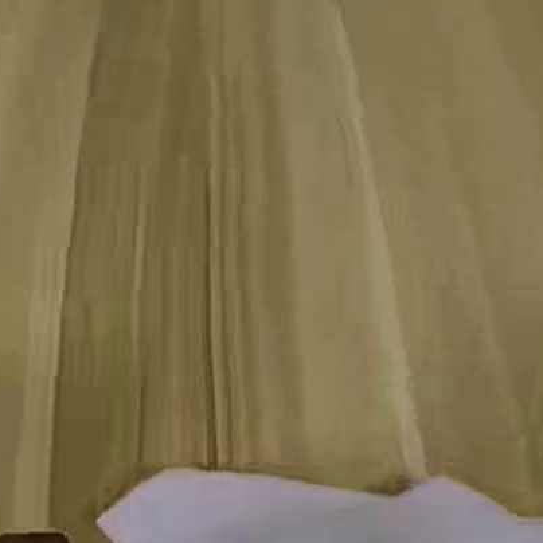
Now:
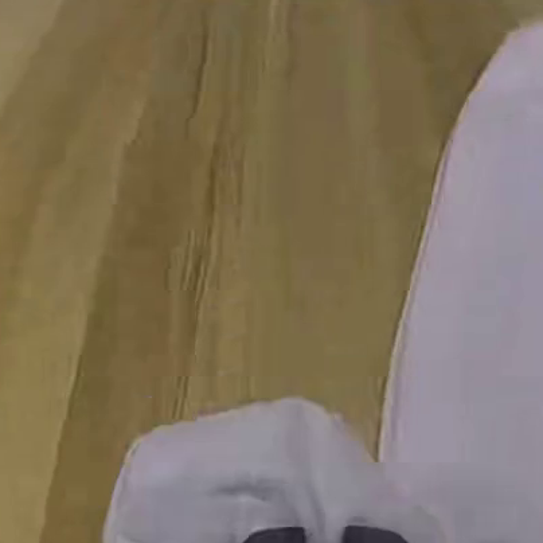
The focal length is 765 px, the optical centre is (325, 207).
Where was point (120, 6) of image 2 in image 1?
out of view
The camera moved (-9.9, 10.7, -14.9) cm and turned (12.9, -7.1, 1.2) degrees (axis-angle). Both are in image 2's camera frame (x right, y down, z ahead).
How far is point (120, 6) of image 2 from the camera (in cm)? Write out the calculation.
In image 1: out of view, so can't triangulate
Depth by eye ≈ 44.2 cm
